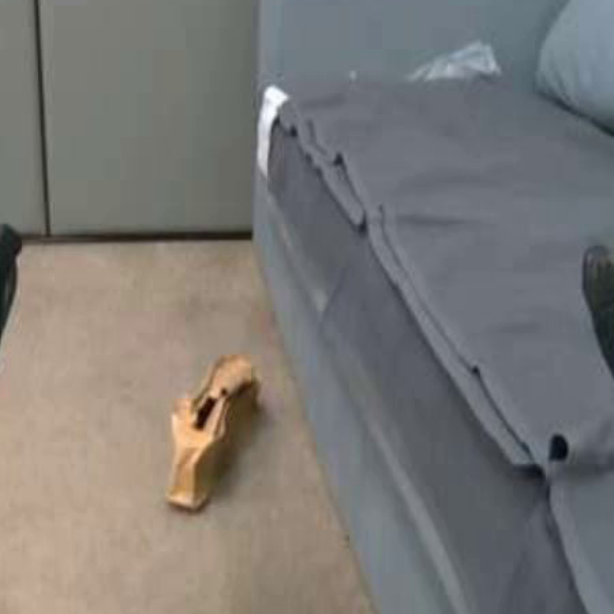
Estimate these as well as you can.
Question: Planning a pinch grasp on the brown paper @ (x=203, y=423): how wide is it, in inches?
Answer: 2.9 in

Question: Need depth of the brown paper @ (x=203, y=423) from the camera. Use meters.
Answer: 0.773 m

